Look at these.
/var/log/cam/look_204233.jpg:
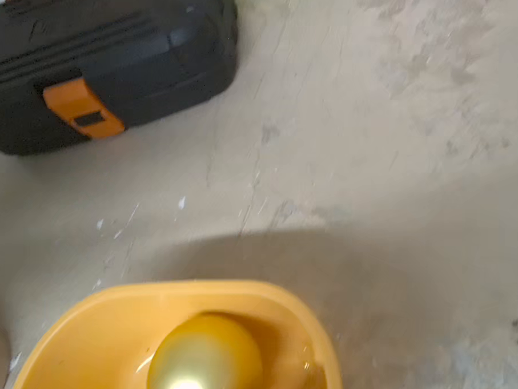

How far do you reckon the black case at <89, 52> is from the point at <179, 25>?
About 76 millimeters apart.
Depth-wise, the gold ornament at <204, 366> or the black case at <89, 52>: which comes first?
The gold ornament is closer to the camera.
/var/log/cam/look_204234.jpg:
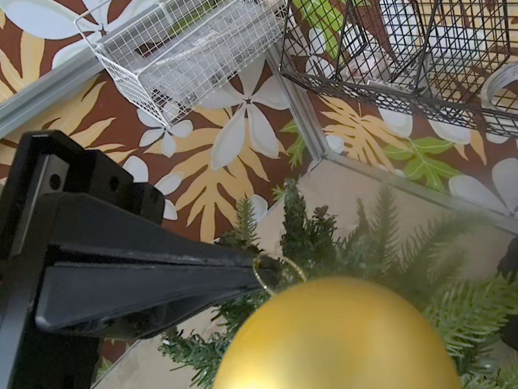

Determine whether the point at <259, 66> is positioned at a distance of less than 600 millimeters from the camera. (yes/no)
no
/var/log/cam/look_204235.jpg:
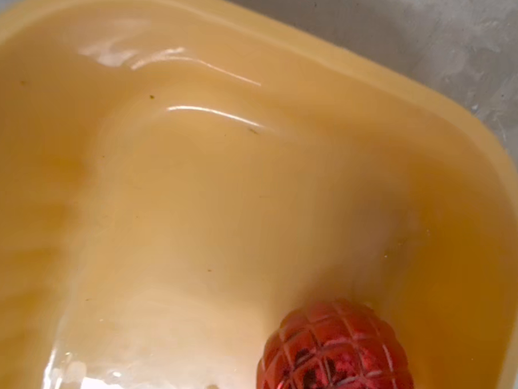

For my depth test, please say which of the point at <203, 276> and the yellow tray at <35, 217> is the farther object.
The point at <203, 276> is the more distant one.
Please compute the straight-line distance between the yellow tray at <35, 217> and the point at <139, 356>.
Approximately 64 millimeters.
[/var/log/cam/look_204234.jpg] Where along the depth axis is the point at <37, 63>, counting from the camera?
Its depth is about 625 millimeters.
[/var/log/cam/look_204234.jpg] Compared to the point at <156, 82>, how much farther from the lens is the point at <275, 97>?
The gap is 310 millimeters.
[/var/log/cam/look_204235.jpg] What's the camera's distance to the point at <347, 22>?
166 millimeters or so.
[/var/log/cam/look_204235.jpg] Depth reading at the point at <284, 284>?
Estimated at 163 millimeters.
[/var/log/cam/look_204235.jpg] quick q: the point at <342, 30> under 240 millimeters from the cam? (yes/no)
yes
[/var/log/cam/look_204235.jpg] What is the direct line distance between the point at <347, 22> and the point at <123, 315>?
~148 millimeters
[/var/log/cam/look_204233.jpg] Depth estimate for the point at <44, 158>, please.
The camera is 405 millimeters from the point at <44, 158>.
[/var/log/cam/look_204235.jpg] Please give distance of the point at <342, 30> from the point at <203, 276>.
Roughly 114 millimeters in a straight line.
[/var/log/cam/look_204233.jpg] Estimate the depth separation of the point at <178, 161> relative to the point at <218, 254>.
Estimated 57 millimeters.
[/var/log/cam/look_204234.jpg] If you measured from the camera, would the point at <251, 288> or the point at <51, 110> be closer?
It's the point at <251, 288>.
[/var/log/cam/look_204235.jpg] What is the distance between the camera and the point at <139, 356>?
Depth: 167 millimeters.
